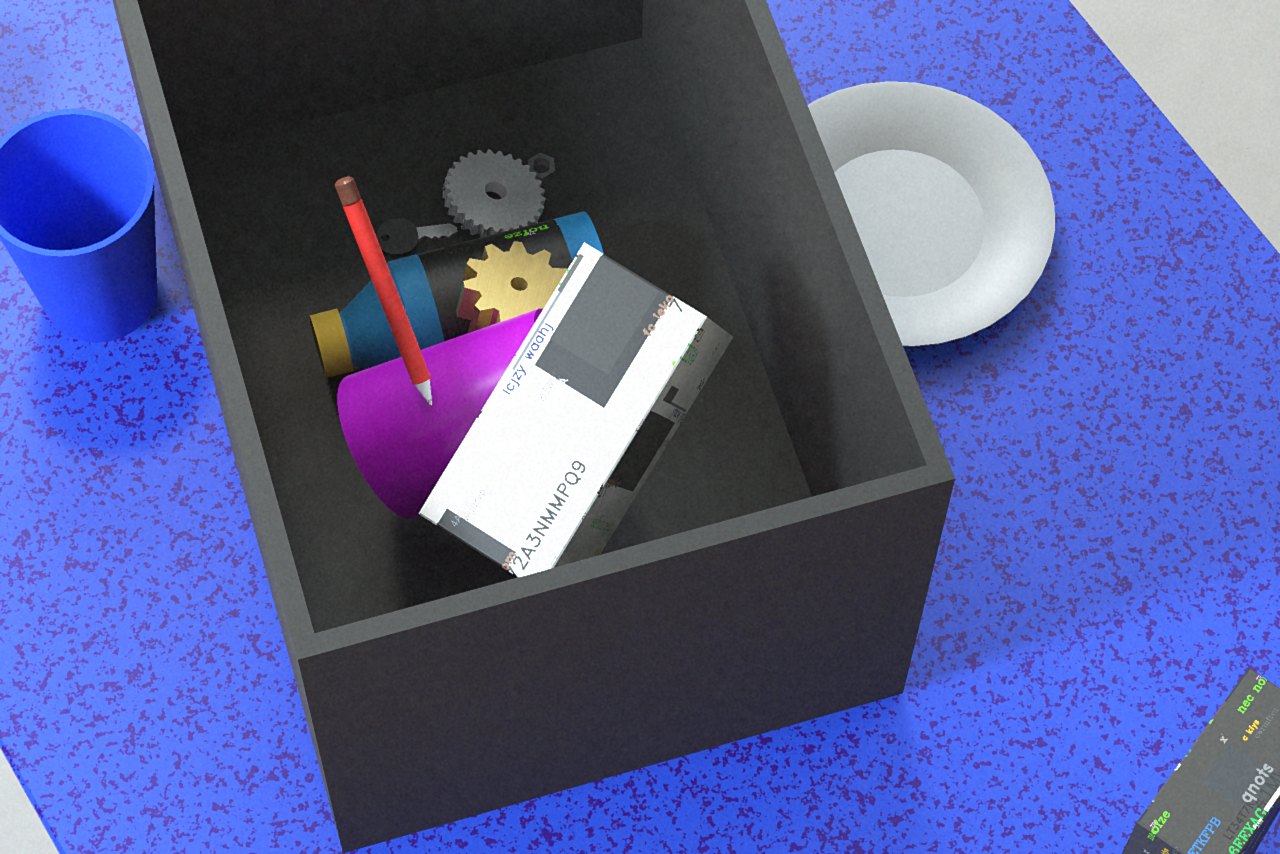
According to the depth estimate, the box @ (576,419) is 1.20 metres from the camera.
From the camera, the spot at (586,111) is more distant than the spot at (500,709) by 0.27 metres.
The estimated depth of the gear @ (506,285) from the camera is 1.33 metres.
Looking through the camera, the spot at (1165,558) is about 1.37 metres away.
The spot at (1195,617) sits 1.36 metres from the camera.
